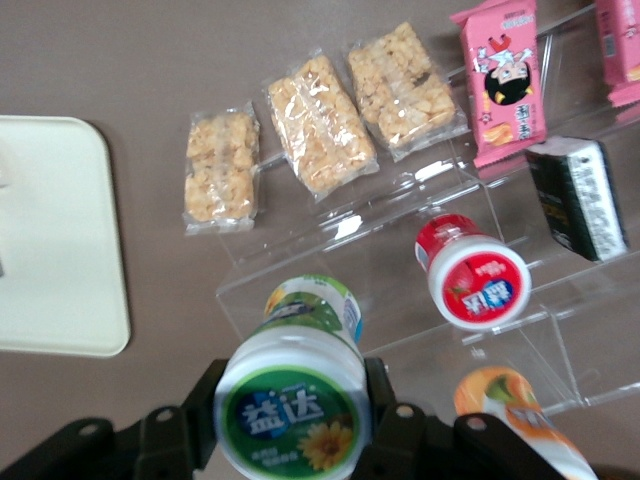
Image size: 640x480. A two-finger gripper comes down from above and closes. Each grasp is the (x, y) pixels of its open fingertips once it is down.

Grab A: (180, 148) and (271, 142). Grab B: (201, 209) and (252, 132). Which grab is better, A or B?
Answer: A

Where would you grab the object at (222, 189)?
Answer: [[181, 155], [270, 188]]

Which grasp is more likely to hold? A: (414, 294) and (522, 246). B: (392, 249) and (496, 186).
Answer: A

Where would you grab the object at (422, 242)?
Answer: [[419, 305], [518, 235]]

